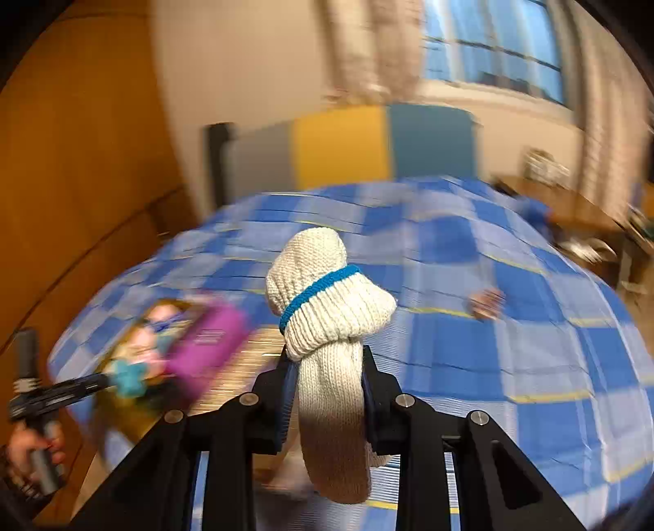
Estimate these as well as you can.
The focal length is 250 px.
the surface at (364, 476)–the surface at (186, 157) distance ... 1.76 m
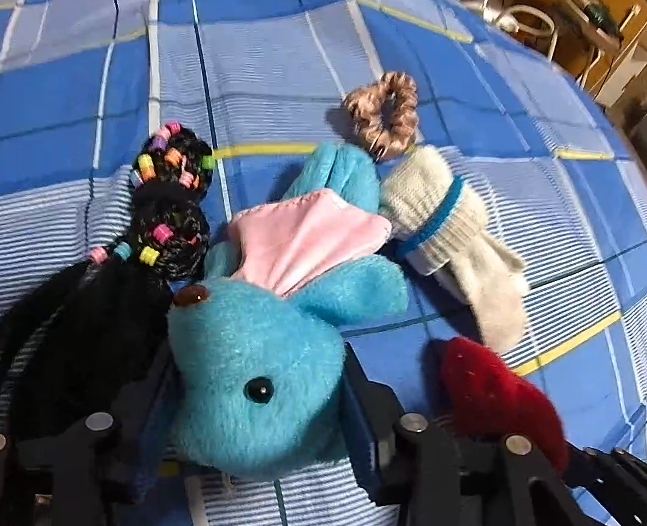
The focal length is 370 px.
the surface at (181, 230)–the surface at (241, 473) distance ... 0.10 m
